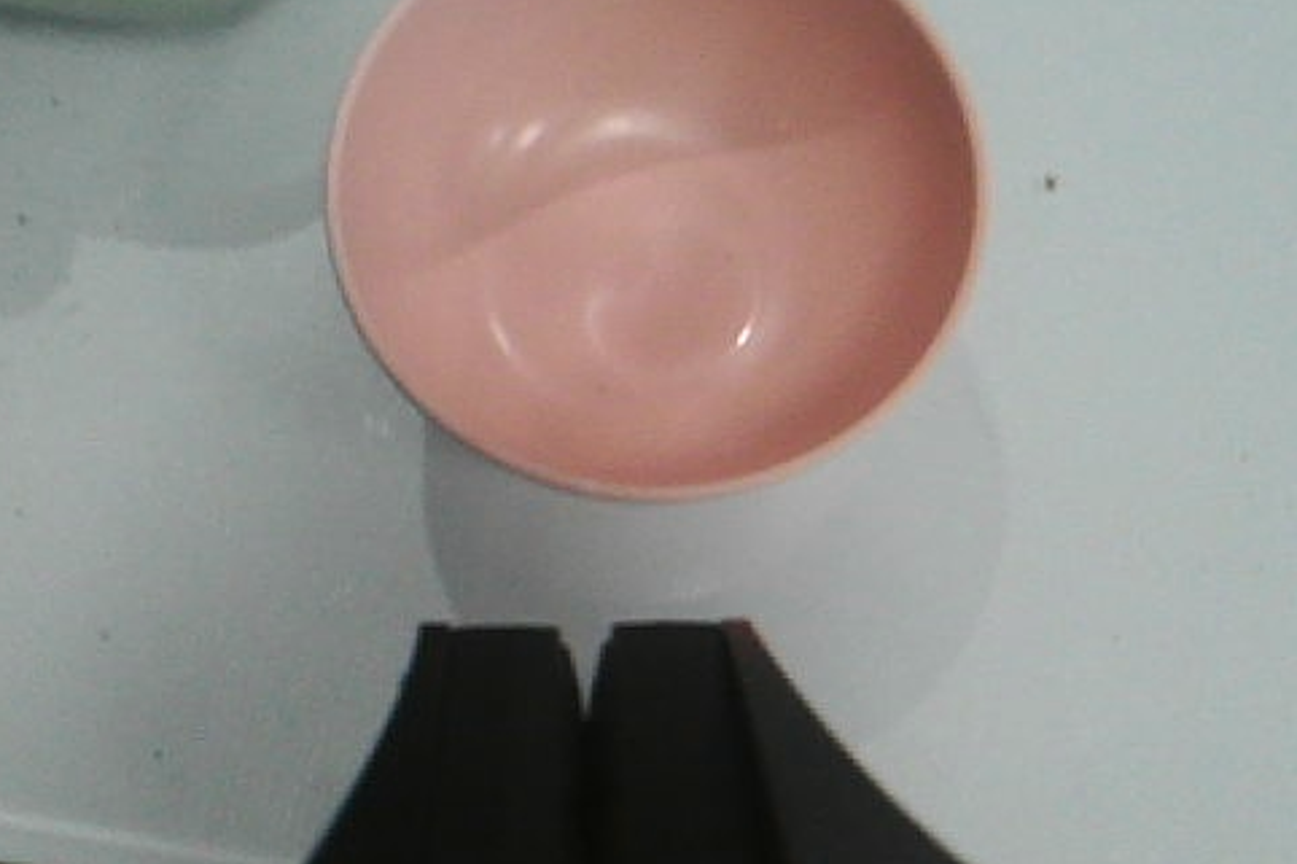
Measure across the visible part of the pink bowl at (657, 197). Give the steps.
Real span ~ 13.2 cm
Edge pixels: (329, 196), (980, 196)
Span in the image = 980 - 329 = 651 px
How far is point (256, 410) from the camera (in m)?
0.32
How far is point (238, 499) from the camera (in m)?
0.31
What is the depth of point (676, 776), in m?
0.09
